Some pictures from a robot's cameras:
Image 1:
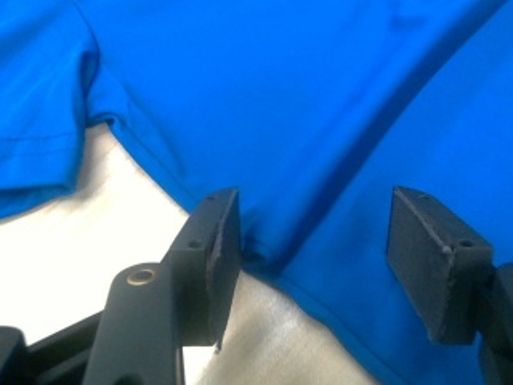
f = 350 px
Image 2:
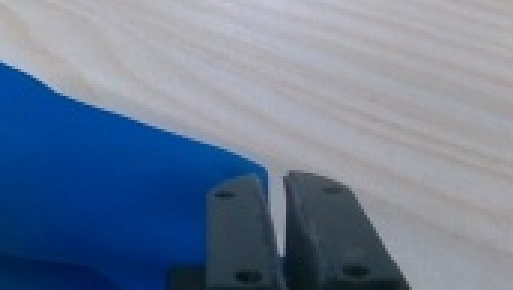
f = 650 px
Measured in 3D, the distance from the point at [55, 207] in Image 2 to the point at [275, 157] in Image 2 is 0.07 meters.
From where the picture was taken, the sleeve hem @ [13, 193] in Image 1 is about 0.13 meters away.
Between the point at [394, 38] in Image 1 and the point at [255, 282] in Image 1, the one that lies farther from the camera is the point at [394, 38] in Image 1.
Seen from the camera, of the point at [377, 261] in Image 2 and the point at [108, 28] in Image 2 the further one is the point at [108, 28] in Image 2.
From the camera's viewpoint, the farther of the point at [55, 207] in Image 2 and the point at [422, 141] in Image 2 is the point at [422, 141] in Image 2.
